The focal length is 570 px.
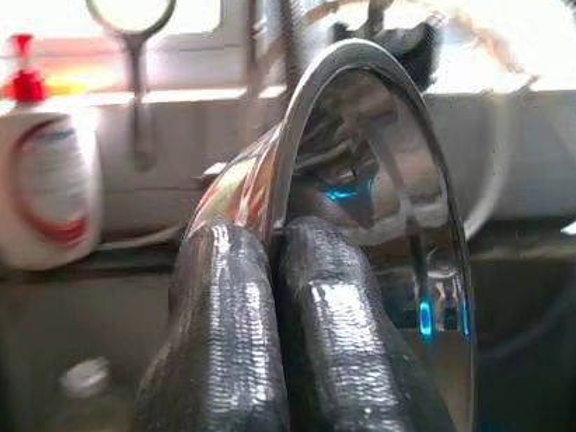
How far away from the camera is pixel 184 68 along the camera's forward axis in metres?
0.528

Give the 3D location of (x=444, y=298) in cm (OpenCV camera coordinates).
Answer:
(5.7, 3.0, 20.9)

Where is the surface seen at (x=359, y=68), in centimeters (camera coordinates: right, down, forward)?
(2.0, -4.3, 16.3)

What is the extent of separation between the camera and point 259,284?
7.3 cm

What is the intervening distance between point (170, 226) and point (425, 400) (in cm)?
45.7

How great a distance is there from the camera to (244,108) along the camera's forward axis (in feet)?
1.447

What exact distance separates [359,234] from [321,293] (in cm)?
12.1

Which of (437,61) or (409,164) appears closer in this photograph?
(409,164)

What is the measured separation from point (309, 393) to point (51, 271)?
0.428m

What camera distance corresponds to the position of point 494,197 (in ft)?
1.619

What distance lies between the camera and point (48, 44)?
0.504 metres

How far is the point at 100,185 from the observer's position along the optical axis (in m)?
0.482

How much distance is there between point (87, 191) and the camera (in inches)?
17.63

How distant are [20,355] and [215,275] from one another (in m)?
0.442

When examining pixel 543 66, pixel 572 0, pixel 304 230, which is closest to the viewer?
pixel 304 230

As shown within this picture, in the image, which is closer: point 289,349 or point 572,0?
point 289,349

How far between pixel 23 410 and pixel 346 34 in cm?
41.3

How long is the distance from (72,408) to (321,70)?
37.9cm

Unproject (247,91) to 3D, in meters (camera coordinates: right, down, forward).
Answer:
(-0.033, -0.098, 0.435)

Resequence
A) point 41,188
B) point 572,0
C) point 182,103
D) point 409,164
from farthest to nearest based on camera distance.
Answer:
point 182,103 > point 41,188 > point 572,0 > point 409,164

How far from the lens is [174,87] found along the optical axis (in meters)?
0.513

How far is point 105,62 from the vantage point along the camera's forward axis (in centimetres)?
51.3

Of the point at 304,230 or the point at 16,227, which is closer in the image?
the point at 304,230
